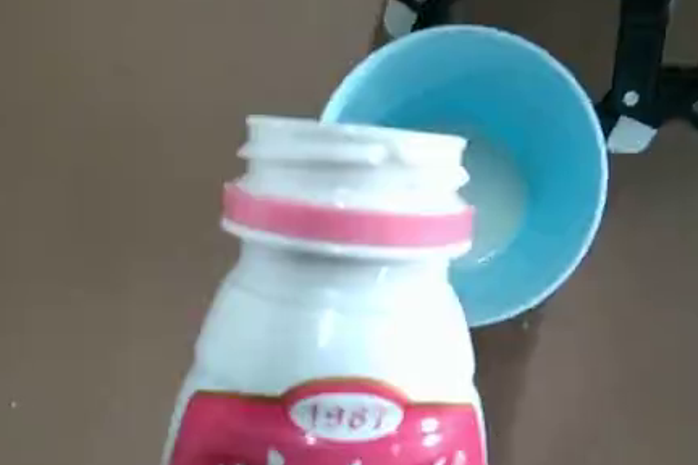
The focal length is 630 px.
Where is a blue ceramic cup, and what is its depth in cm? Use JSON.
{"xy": [482, 84], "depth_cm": 19.2}
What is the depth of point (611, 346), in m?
0.243
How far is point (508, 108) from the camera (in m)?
0.201
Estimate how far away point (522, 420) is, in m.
0.248
